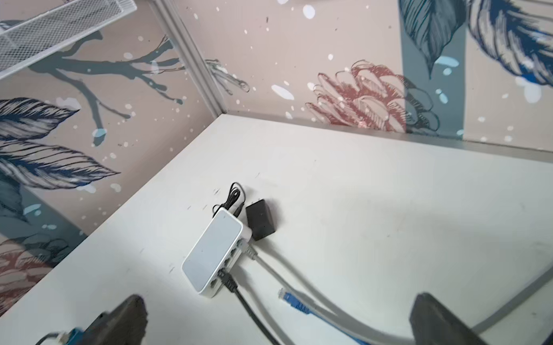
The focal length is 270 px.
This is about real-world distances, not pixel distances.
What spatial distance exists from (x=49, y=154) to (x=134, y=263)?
12.24 inches

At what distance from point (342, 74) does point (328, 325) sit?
0.387 meters

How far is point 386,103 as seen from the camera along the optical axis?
476 mm

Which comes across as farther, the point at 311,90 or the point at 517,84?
the point at 311,90

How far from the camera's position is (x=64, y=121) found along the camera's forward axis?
1.923 ft

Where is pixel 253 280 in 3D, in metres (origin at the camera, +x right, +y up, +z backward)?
(-0.031, -0.136, -0.379)

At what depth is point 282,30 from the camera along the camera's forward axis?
515mm

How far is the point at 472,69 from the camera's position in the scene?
362 millimetres

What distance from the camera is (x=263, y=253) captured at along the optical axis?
1.320 ft

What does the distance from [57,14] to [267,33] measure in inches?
15.87

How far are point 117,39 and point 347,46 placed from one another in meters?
0.530

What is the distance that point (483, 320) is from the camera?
0.258 metres

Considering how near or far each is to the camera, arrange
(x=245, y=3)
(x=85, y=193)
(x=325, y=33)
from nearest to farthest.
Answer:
(x=325, y=33), (x=245, y=3), (x=85, y=193)

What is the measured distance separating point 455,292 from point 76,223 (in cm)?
74.2

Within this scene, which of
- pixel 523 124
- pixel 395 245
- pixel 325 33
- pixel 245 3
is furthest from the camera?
pixel 245 3

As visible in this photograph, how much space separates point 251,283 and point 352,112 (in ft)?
1.158

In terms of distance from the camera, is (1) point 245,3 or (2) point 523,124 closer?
(2) point 523,124

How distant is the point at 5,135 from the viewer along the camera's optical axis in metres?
0.526

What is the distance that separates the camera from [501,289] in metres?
0.268

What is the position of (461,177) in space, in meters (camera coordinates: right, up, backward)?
(0.250, -0.006, -0.362)

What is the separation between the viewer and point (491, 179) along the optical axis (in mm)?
344

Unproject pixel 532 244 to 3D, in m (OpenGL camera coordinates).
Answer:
(0.266, -0.069, -0.281)

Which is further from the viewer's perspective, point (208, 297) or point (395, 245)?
point (208, 297)
